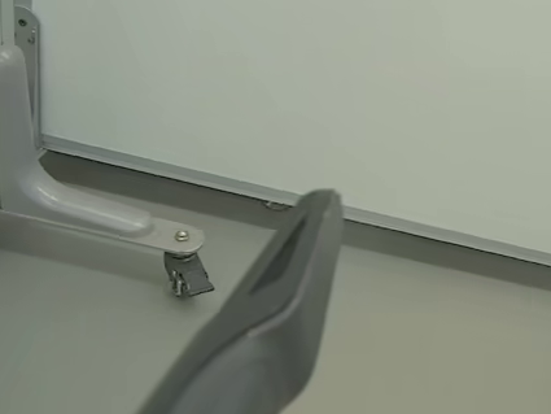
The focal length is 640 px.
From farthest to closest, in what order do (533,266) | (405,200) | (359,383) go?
(533,266) > (405,200) > (359,383)

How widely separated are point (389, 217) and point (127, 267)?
1.064 feet

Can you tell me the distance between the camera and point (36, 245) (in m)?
0.832

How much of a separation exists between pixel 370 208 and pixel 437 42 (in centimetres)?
24.6

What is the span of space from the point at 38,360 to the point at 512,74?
58.6 centimetres

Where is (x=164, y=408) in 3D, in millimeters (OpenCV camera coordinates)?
(-12, 22, 75)

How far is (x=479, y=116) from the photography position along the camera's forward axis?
736 mm

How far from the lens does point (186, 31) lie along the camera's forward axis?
752 millimetres

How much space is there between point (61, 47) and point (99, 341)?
0.333 meters

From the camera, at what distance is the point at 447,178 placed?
2.605 ft

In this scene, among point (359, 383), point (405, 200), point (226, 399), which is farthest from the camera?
point (405, 200)

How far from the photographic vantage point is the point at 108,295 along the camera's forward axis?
2.585ft

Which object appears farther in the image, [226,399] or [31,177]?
[31,177]

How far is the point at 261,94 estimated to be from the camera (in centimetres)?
77.8

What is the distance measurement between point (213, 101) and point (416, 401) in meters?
0.424

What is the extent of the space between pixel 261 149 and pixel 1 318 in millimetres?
327

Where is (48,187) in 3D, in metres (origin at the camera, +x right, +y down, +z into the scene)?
(-0.232, -0.022, 0.751)

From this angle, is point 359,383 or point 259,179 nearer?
point 359,383

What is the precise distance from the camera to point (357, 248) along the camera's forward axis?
2.947 feet

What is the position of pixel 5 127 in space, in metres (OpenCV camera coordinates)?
(-0.256, -0.079, 0.702)

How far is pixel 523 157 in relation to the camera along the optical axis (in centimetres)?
75.7

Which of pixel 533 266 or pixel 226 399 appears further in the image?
pixel 533 266

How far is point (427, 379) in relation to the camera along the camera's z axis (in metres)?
0.734
